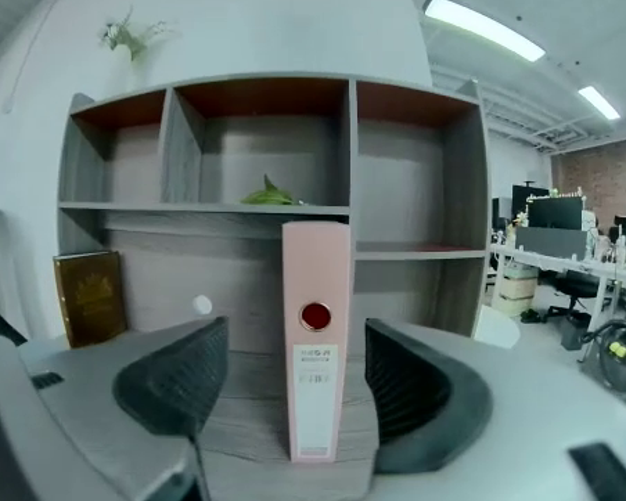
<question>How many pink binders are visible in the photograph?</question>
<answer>There is one pink binder.</answer>
<question>Distance of the pink binder seen at <315, 339> from the lens?</question>
<answer>189 millimetres</answer>
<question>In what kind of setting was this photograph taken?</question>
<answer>It was taken indoors in what appears to be an office or workspace.</answer>
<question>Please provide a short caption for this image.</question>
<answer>Gripper positioned around an upright file</answer>
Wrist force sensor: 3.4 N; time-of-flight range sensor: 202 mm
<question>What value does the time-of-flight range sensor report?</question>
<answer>202 mm</answer>
<question>Which lies at a shorter distance from the camera: the surface at <402, 302> or the surface at <294, 75>?</question>
<answer>the surface at <294, 75></answer>
